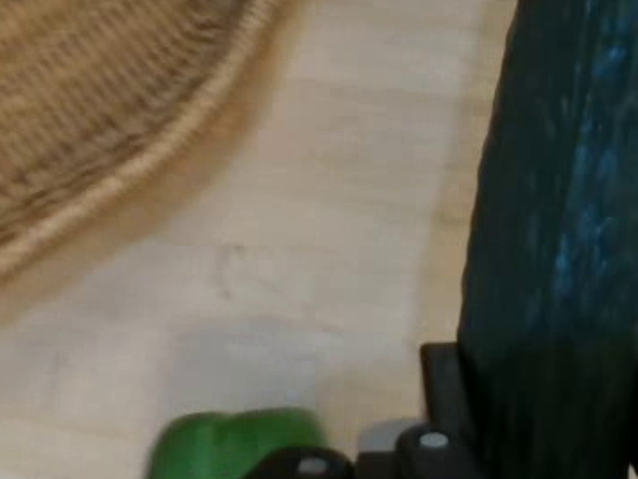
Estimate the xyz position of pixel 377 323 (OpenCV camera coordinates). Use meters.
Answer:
(0.022, 0.031, 0.401)

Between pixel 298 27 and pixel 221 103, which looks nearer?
pixel 221 103

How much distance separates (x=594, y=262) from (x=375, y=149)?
0.837 ft

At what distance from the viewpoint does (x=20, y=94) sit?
1.451 feet

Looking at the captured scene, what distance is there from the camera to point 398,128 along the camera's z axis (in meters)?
0.410

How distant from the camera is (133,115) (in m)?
0.429

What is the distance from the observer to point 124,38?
43.4cm

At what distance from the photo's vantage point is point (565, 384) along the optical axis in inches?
6.47

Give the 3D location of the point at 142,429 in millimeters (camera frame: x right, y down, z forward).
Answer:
(-67, 73, 418)

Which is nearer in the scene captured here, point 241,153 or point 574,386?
point 574,386

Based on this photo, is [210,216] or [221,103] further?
[210,216]

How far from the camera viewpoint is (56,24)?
442mm

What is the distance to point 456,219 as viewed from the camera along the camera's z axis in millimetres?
399

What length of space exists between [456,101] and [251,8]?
9.7 centimetres

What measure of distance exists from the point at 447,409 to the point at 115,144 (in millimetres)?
293

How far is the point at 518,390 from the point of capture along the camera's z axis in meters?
0.167

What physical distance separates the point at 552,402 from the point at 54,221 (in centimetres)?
22.5
